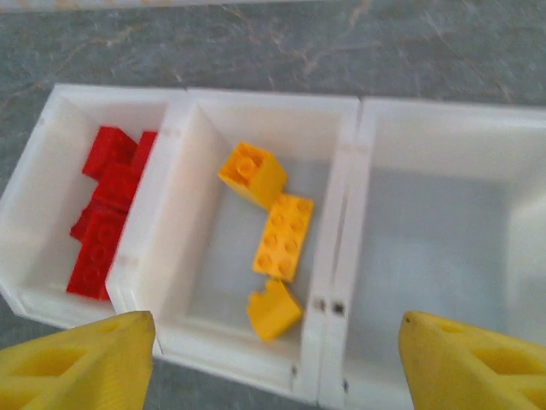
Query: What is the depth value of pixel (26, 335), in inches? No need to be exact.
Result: 11 in
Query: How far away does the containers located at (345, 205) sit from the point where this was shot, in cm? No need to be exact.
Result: 18 cm
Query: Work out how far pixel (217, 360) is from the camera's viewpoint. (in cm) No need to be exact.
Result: 21 cm
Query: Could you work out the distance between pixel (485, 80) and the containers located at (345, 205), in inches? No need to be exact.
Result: 8 in
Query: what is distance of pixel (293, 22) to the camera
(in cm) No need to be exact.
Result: 34 cm
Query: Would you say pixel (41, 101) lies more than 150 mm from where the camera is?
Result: yes
